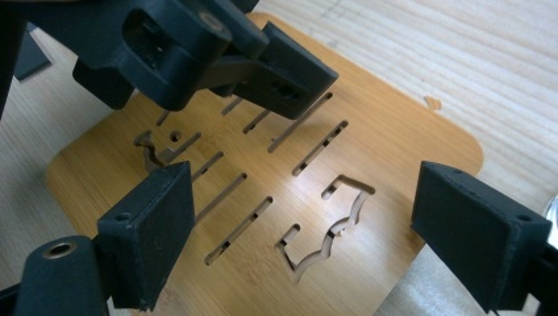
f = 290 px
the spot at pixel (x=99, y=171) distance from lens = 129 mm
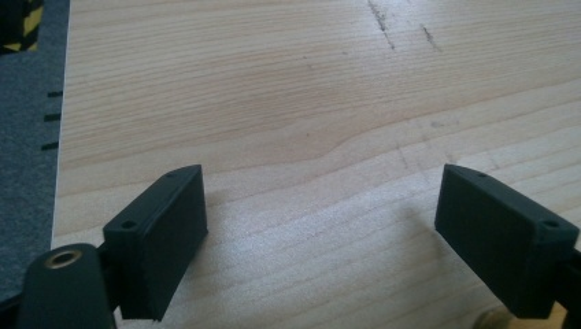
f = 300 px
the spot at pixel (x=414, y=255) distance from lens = 101 mm
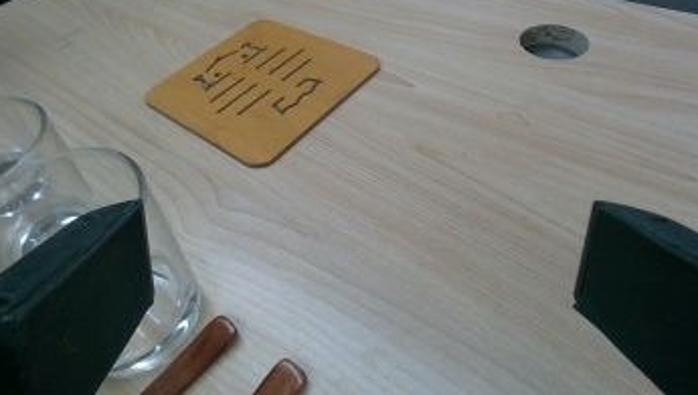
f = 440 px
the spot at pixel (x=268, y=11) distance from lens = 414 mm
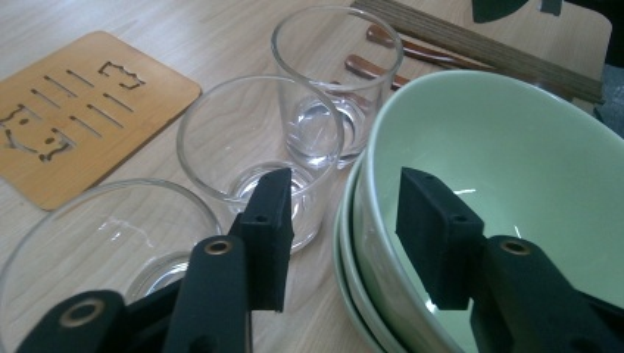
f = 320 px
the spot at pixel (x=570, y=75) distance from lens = 294 mm
